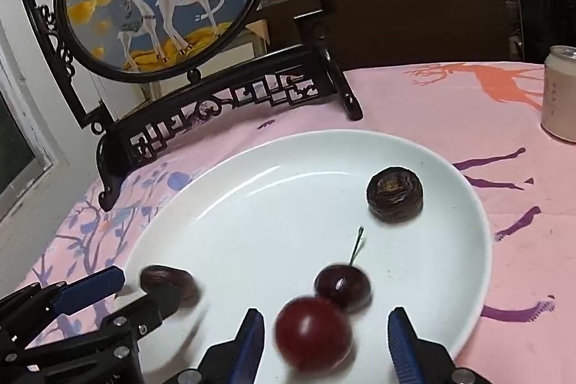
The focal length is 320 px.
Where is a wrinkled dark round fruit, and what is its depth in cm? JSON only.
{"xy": [395, 195], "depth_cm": 21.2}
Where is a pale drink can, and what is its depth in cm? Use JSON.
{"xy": [573, 95], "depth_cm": 21.3}
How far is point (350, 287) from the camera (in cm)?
16.7
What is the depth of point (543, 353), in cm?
13.4
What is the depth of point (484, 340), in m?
0.152
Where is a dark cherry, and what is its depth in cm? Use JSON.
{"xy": [343, 289], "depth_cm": 16.7}
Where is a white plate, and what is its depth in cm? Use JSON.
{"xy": [228, 166], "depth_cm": 28.5}
